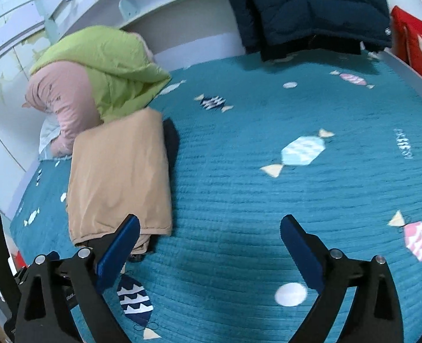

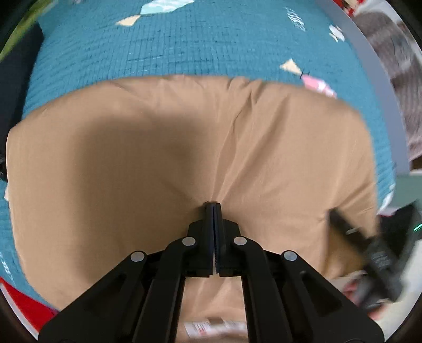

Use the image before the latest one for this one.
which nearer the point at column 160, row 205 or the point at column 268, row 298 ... the point at column 268, row 298
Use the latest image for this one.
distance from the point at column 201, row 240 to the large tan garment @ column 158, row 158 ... 0.074 meters
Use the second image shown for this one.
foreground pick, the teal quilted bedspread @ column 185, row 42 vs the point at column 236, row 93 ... the point at column 236, row 93
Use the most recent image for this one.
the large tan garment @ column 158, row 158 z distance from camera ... 0.126 meters
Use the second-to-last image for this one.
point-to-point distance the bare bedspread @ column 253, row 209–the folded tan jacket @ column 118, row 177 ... 0.230 meters
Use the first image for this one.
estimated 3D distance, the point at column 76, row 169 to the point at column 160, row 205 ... 0.225 meters
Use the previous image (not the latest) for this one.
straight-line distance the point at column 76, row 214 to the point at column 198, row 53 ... 0.916 meters
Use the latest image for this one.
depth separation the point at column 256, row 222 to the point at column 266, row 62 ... 0.057 meters
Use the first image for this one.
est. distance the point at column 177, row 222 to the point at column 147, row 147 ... 0.147 meters
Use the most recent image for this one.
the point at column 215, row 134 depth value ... 0.134 meters
